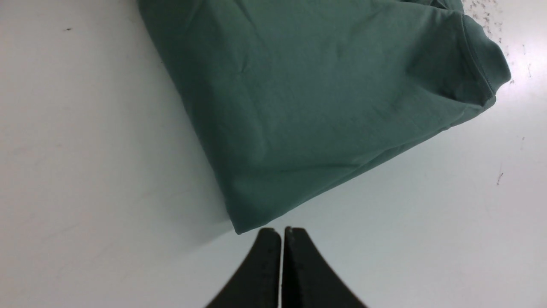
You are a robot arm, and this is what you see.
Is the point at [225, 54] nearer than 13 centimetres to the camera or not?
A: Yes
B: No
B
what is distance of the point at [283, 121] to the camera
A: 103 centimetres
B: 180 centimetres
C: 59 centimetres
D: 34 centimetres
D
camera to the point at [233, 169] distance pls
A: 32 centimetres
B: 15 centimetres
A
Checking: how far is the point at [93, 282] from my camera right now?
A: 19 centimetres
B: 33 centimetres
B
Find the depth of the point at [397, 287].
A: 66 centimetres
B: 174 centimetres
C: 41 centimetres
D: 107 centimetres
C
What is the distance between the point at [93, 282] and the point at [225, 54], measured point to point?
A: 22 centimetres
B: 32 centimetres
A
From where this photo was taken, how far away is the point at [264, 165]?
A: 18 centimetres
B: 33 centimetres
B
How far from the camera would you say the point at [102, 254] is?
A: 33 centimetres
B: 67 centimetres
A
